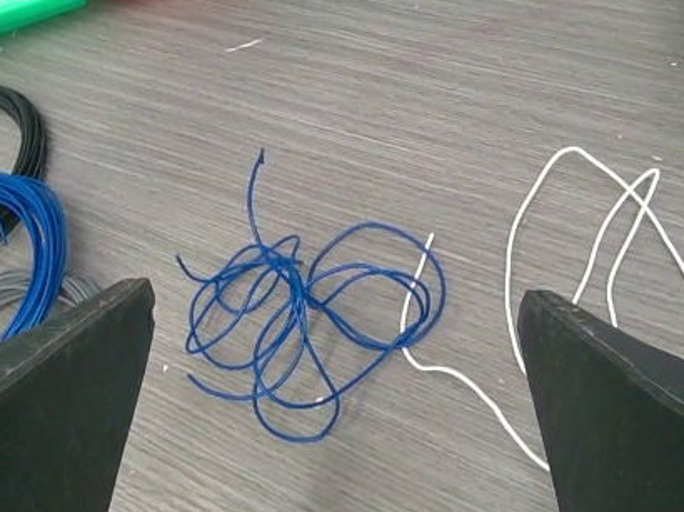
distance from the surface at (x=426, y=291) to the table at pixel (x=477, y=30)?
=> Close to 17.8 centimeters.
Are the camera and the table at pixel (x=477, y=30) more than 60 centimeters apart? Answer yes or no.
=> No.
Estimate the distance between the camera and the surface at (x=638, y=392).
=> It's roughly 9.1 centimeters from the lens.
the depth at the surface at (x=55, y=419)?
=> 10.3 centimeters from the camera.
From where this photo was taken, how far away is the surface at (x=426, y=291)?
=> That's 29.9 centimeters.
